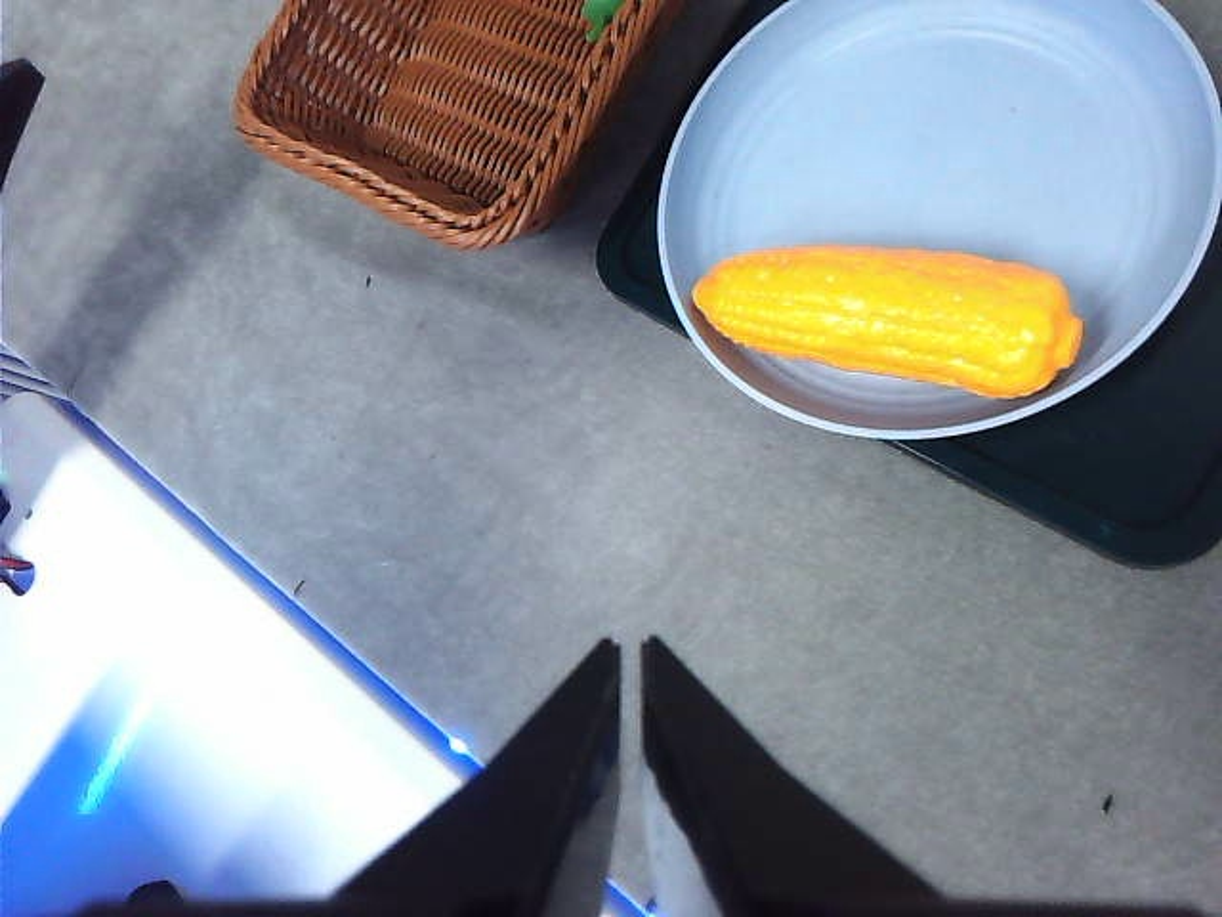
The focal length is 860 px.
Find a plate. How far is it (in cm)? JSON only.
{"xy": [1037, 132], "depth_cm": 33.1}
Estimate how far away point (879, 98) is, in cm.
35.8
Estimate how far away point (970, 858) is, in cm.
28.9
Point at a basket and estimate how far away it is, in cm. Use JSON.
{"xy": [451, 113], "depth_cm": 43.8}
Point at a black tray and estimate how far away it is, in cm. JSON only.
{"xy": [1117, 467], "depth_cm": 29.7}
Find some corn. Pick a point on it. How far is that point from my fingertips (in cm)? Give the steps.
Where the fingertips would meet: pixel (633, 662), depth ≈ 12.3 cm
Corn: pixel (974, 323), depth ≈ 28.0 cm
Ahead = object depth − fingertip depth = 28.0 − 12.3 = 15.7 cm
Right of the fingertips ≈ 11.2 cm
Down from the fingertips ≈ -7.2 cm
Straight-line distance = √(ahead² + right² + down²) = √(15.7² + 11.2² + (-7.2)²) = 20.6 cm
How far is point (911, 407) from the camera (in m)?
0.314
